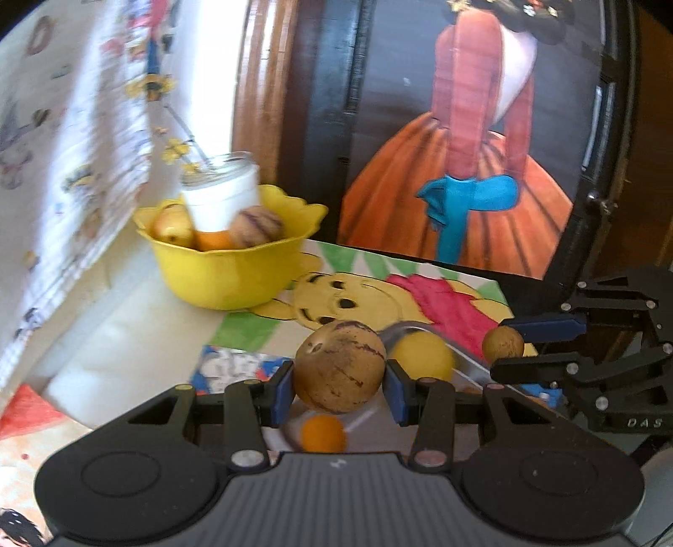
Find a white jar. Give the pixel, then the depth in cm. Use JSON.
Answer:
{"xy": [221, 197], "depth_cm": 27.3}

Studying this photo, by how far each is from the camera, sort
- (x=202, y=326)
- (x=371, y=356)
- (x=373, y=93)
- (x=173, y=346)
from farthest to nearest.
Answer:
1. (x=373, y=93)
2. (x=202, y=326)
3. (x=173, y=346)
4. (x=371, y=356)

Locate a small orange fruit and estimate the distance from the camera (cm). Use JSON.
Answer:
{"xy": [322, 432], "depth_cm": 20.2}

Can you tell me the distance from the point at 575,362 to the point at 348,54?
65.8 centimetres

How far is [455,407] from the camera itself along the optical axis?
0.291 feet

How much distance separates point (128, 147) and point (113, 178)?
0.039 meters

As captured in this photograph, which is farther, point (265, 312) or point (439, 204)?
point (439, 204)

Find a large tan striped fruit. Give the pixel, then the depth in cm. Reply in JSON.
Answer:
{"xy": [340, 370], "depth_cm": 13.3}

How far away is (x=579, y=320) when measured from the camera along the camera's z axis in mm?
149

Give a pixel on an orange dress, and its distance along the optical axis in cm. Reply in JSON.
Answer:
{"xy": [463, 168], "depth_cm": 62.4}

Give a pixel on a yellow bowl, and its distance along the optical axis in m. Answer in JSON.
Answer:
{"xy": [228, 274], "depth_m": 0.283}

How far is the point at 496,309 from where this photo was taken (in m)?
0.423

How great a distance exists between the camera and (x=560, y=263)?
2.410ft

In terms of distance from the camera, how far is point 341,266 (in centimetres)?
45.8

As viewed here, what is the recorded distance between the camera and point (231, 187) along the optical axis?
27.3 centimetres

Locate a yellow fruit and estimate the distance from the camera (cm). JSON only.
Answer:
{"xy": [425, 356], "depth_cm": 24.5}

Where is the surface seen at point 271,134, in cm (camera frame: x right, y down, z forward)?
(-9.9, -23.0, 40.8)

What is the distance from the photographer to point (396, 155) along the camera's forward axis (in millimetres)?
620

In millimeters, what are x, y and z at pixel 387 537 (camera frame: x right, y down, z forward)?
(7, 38, 37)

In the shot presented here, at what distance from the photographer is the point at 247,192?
28.9 cm

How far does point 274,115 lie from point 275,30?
0.136 metres

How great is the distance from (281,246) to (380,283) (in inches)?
7.55

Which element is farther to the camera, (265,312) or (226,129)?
(226,129)
